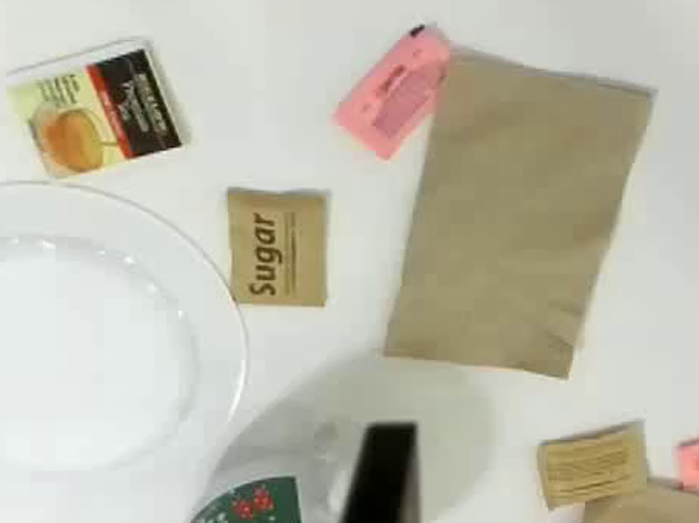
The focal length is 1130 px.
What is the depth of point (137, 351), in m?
0.573
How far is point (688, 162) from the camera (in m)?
0.584
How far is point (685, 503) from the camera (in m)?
0.687
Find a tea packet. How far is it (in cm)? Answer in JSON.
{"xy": [97, 111], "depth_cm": 51.3}
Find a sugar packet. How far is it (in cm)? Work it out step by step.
Location: (279, 248)
Endpoints: (277, 193), (277, 305)
Size in the image = 305 - 193 = 112 px
Real size ~ 5.9 cm
Distance from the camera = focal length * real size / size in the image = 1130 * 5.9 / 112 = 59.5 cm
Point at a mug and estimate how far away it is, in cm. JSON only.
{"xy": [250, 514], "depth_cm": 56.2}
